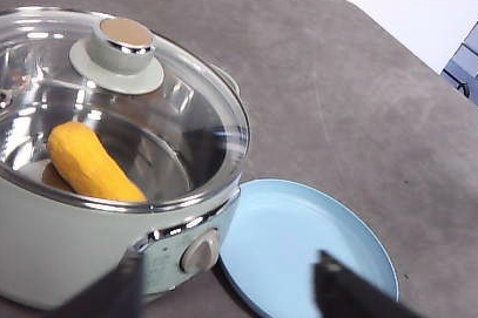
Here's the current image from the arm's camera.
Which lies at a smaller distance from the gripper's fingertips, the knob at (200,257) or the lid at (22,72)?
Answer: The knob
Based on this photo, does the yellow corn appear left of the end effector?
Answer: Yes
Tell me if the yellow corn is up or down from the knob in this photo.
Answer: Up
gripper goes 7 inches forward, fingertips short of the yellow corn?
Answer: Yes
